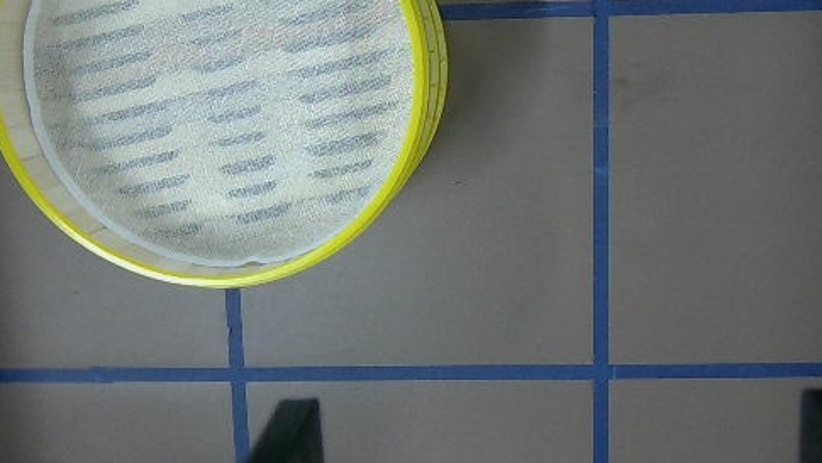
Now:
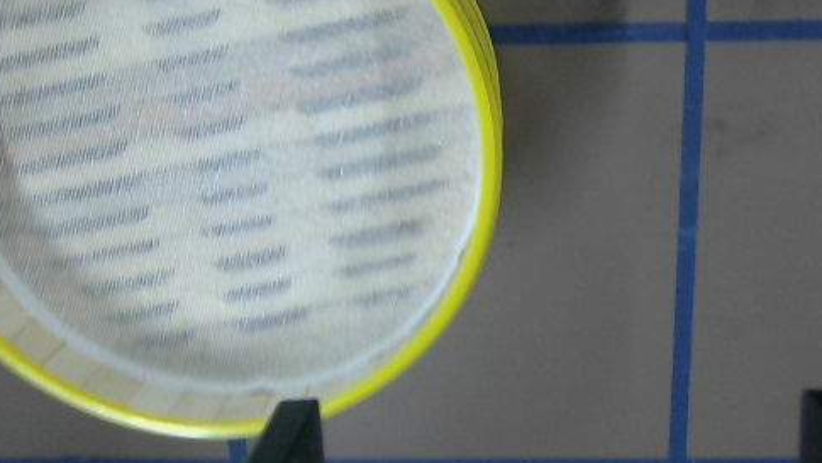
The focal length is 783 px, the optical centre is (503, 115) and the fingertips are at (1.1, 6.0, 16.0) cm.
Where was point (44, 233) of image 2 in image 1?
[92, 146]
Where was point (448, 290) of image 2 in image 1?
[390, 173]
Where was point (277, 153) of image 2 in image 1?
[268, 82]
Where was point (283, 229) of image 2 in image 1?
[272, 141]
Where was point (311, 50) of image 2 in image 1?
[294, 5]
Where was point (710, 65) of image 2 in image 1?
[614, 34]
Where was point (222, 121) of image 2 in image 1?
[228, 59]
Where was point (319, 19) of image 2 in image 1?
out of view
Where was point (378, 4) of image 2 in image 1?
out of view
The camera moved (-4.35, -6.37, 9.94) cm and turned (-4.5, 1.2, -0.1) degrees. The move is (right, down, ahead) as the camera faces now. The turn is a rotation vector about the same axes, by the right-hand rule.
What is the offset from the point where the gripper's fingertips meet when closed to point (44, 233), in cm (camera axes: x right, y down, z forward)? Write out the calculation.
Match in image 1: (92, 146)
Lens distortion: small
Corrected for the turn = (92, 146) rotated by (4.5, -1.2, 0.1) degrees = (71, 84)
Disparity in y = 84 - 233 = -149 px
Pixels from centre = 84 - 115 = -31 px
Depth = (focal length * move down - pixels from centre * move ahead) / disparity = (783 * (-6.37) - (-31) * 9.94) / (-149) = (-4987.71 - (-308.14)) / (-149) = -4679.57 / (-149) = 31.4 cm
Right of the camera = (x - centre x) * depth / focal length = (44 - 503) * 31.4 / 783 = -18.4 cm
Down from the camera = (y - centre y) * depth / focal length = (233 - 115) * 31.4 / 783 = 4.7 cm
From the fingertips = (right, down, depth) - fingertips = (-18.4, 4.7, 31.4) - (1.1, 6.0, 16.0) = (-19.5, -1.3, 15.4) cm
Between the fingers? no
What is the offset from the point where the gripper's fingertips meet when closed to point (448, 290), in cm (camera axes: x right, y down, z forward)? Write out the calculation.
Match in image 1: (390, 173)
Lens distortion: small
Corrected for the turn = (390, 173) rotated by (4.5, -1.2, 0.1) degrees = (373, 111)
Disparity in y = 111 - 290 = -179 px
Pixels from centre = 111 - 115 = -4 px
Depth = (focal length * move down - pixels from centre * move ahead) / disparity = (783 * (-6.37) - (-4) * 9.94) / (-179) = (-4987.71 - (-39.76)) / (-179) = -4947.95 / (-179) = 27.6 cm
Right of the camera = (x - centre x) * depth / focal length = (448 - 503) * 27.6 / 783 = -1.9 cm
Down from the camera = (y - centre y) * depth / focal length = (290 - 115) * 27.6 / 783 = 6.2 cm
From the fingertips = (right, down, depth) - fingertips = (-1.9, 6.2, 27.6) - (1.1, 6.0, 16.0) = (-3.0, 0.2, 11.6) cm
Between the fingers? no
